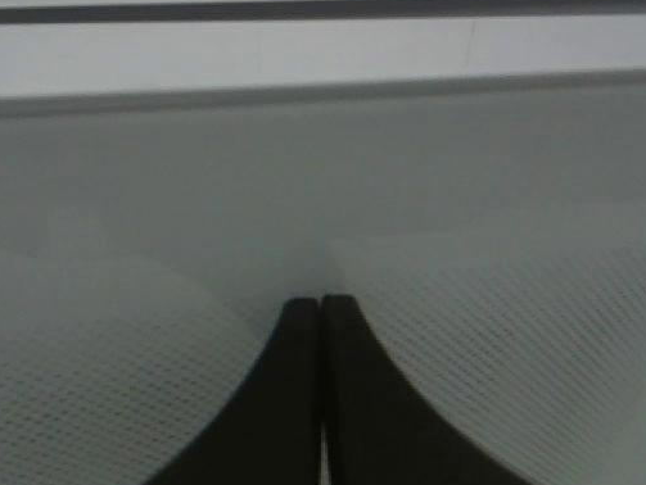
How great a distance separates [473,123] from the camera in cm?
11.0

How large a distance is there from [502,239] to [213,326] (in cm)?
5.8

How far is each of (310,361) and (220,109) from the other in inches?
1.63

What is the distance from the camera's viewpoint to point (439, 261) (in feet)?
0.409

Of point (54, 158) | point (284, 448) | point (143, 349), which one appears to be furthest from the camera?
point (143, 349)

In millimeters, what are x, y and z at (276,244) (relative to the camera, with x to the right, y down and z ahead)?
(-8, 0, 115)

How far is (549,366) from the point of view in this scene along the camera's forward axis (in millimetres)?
148

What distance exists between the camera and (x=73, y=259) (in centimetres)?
10.9

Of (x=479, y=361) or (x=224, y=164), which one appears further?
(x=479, y=361)

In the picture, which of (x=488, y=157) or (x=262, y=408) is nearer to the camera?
(x=262, y=408)

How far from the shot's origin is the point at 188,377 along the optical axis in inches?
5.06

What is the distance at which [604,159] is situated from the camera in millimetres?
119

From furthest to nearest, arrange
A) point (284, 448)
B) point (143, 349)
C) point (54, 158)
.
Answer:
point (143, 349) → point (54, 158) → point (284, 448)

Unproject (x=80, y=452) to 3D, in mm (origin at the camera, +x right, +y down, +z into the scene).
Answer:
(-49, 42, 133)

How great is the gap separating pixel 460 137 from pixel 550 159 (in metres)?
0.019

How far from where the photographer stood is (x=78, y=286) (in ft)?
0.367

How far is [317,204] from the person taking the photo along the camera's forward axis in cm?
11.2

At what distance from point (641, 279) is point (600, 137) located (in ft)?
0.129

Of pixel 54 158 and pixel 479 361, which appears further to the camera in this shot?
pixel 479 361

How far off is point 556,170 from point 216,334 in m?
0.072

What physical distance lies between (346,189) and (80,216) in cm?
4.5

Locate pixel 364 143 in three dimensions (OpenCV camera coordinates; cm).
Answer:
(0.7, -1.7, 10.8)

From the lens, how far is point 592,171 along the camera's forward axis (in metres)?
0.120
